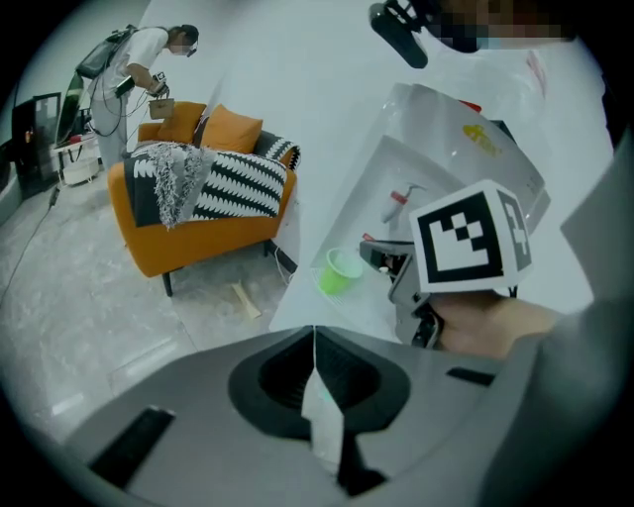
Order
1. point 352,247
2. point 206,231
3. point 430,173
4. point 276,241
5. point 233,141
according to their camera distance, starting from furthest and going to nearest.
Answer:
point 276,241, point 233,141, point 206,231, point 352,247, point 430,173

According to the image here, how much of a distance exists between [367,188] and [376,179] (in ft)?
0.07

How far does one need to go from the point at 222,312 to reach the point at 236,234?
0.34 m

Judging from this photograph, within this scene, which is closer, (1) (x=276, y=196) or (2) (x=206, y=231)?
(2) (x=206, y=231)

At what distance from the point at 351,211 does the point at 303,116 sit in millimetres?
623

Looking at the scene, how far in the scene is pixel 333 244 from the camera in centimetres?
29.8

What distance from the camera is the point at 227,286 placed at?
658 millimetres

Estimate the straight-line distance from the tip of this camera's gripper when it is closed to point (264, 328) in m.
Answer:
0.59

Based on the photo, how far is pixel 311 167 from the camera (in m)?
0.60

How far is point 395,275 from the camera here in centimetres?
14.9

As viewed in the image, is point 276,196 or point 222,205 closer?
point 222,205

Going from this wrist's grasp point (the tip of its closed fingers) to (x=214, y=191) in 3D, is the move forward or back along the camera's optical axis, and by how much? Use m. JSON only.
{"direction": "forward", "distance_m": 0.253}

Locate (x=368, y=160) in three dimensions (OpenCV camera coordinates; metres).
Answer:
(0.078, -0.144, 0.202)

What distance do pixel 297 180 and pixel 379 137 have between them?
1.800 feet

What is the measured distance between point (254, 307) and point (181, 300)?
32.8cm

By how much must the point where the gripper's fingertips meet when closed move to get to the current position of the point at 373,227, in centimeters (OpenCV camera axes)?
(9.4, -10.1, 14.7)

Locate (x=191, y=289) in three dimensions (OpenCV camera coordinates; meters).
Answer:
(-0.574, 0.165, 0.557)

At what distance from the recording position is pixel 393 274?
151 millimetres

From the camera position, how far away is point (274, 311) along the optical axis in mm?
667

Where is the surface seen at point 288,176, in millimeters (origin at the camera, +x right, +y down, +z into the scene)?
(-124, -337, 604)

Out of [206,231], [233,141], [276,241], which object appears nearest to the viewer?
[206,231]

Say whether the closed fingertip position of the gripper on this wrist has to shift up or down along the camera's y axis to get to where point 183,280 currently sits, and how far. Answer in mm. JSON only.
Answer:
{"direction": "down", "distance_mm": 74}

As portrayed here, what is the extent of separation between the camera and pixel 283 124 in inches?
23.50

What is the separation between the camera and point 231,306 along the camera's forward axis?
0.59m

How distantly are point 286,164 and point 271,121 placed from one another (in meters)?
0.31

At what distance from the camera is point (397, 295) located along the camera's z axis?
0.396 feet

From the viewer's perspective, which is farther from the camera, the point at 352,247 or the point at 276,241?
the point at 276,241
